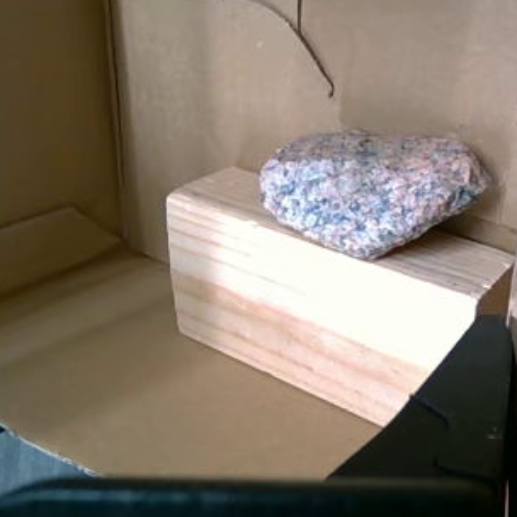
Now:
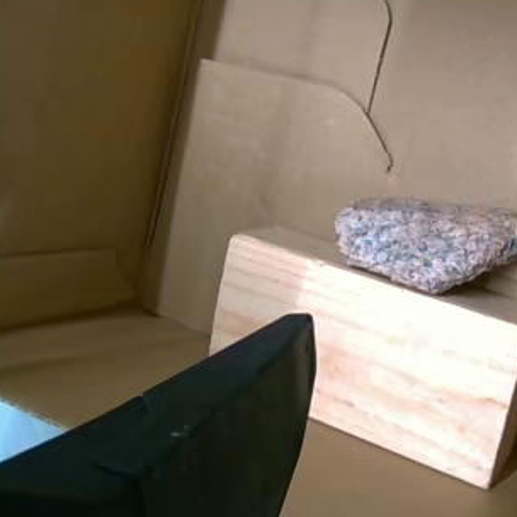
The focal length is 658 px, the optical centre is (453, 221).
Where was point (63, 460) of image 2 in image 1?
on the gripper
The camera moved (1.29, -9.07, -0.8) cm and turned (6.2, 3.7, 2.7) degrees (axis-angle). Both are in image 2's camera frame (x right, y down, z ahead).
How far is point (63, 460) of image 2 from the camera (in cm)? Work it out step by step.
In image 1: it moves with the camera, so can't triangulate
Depth by eye: about 6.2 cm
